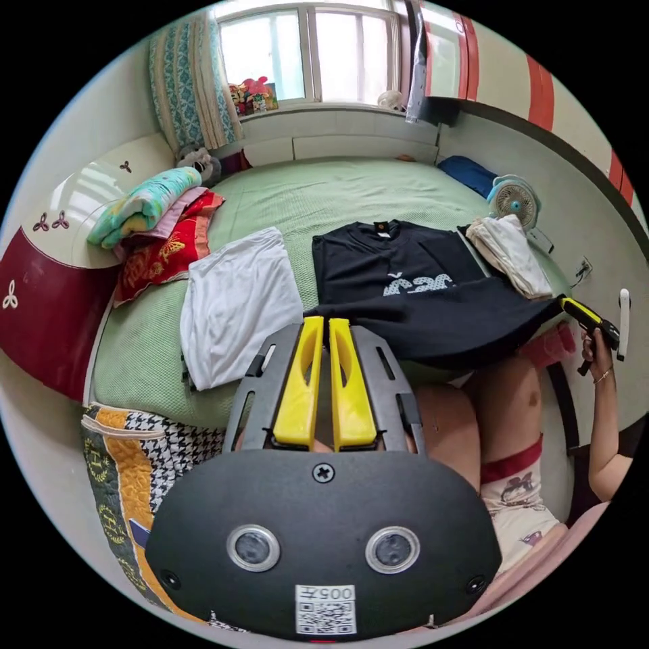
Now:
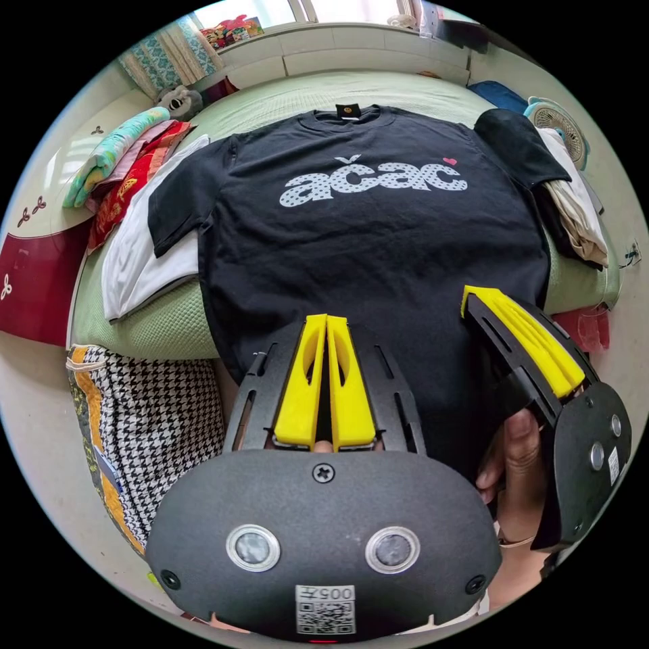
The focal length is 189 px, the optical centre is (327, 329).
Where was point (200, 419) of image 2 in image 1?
hidden
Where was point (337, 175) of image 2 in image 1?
[393, 290]
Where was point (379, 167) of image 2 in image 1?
[414, 283]
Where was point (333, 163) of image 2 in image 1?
[387, 279]
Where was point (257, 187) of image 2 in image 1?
[343, 294]
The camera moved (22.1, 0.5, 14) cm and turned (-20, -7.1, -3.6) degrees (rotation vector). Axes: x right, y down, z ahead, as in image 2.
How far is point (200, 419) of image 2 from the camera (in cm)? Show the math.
In image 1: hidden, so can't triangulate
Depth ≈ 52.3 cm
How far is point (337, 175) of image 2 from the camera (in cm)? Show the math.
In image 1: (393, 290)
Lens distortion: too large to triangulate
Depth ≈ 24.4 cm
